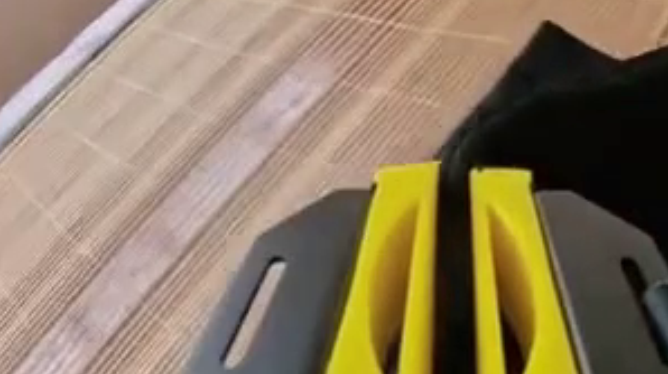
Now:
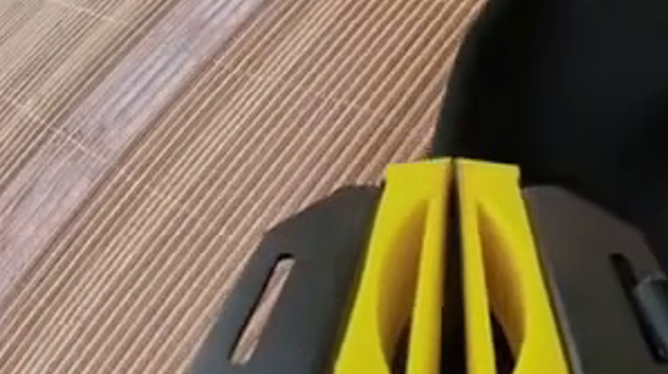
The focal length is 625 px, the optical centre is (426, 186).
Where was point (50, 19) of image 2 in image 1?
[103, 171]
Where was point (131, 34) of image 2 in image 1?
[159, 193]
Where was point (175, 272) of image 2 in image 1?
out of view
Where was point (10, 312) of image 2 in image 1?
out of view
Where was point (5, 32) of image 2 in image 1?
[70, 178]
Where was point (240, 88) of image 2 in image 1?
[229, 247]
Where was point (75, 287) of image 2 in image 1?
out of view
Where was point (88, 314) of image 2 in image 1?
out of view
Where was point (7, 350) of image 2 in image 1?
out of view
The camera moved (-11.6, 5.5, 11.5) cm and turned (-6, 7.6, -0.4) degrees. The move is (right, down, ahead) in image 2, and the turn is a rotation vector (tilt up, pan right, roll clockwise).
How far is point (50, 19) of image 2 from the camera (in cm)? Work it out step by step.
Match in image 1: (103, 171)
Lens distortion: too large to triangulate
Depth ≈ 44.6 cm
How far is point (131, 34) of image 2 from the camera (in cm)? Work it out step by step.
Match in image 1: (159, 193)
Lens distortion: too large to triangulate
Depth ≈ 40.8 cm
